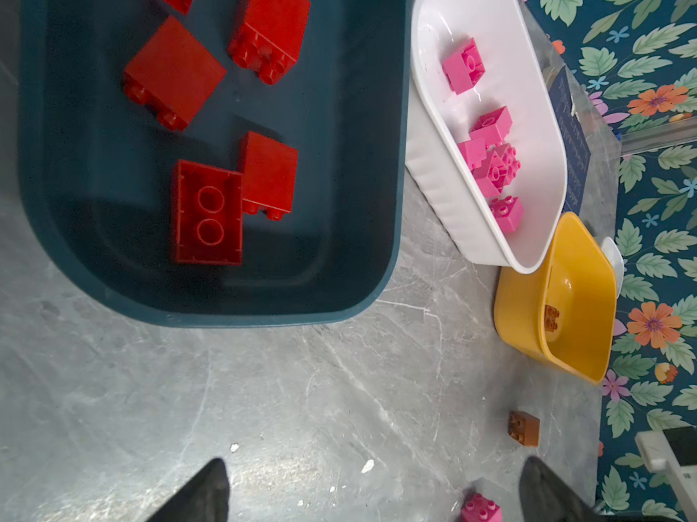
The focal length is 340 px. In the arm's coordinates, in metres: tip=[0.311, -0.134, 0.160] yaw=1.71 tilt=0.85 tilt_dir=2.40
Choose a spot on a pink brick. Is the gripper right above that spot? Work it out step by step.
Pink brick: at (482, 516)
Spot straight below the gripper: (225, 379)
Gap right in the picture ≈ 0.250 m
Gap up in the picture ≈ -0.170 m
Picture right, in the arm's axes = (cos(yaw), sin(yaw)) = (cos(1.71), sin(1.71)) = (-0.139, 0.990)
Picture up, in the arm's axes = (-sin(yaw), cos(yaw)) = (-0.990, -0.139)
Move = gap right × picture right + gap up × picture up = 0.250 × (-0.139, 0.990) + (-0.170) × (-0.990, -0.139) = (0.134, 0.271) m
Target = tip + move = (0.311, -0.134) + (0.134, 0.271) = (0.445, 0.137) m
Length of the move = √(0.134² + 0.271²) = 0.302 m
Lined up (within 0.02 m)? 0.302 ≥ 0.02, so no
